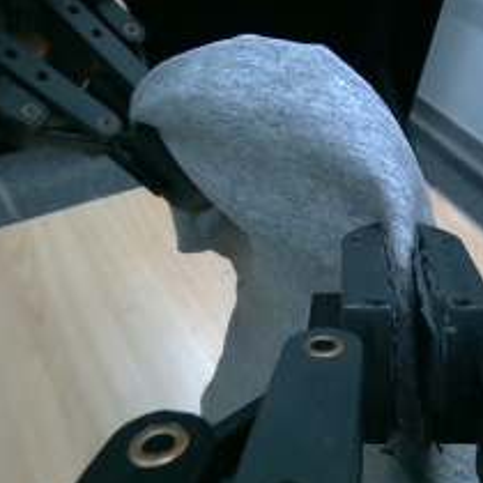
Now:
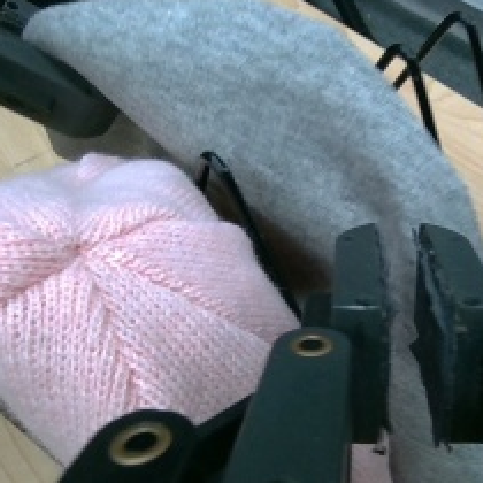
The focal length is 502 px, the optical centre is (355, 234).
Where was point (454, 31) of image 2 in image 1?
out of view
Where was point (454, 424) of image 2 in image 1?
on the gripper
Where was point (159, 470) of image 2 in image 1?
on the gripper
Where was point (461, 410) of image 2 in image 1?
on the gripper
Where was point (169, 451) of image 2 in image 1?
on the gripper
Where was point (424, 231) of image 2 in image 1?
on the gripper
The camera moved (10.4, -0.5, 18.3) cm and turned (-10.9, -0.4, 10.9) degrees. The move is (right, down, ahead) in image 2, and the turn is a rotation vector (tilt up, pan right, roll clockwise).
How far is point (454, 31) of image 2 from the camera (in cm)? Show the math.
In image 1: out of view, so can't triangulate
Depth by eye ≈ 147.1 cm
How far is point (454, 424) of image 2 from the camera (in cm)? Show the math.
In image 1: it moves with the camera, so can't triangulate
Depth by eye ≈ 7.7 cm
